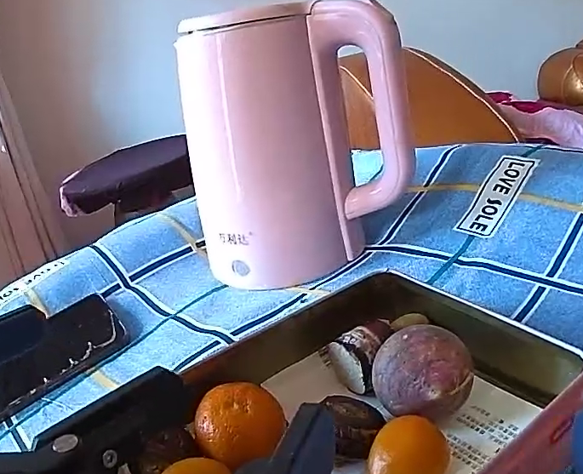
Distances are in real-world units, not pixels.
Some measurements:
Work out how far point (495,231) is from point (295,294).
About 0.16 metres
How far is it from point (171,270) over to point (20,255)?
About 1.82 metres
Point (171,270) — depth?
About 0.47 metres
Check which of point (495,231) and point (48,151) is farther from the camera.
Point (48,151)
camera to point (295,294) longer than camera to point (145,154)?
No
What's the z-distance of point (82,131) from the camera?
About 2.23 metres
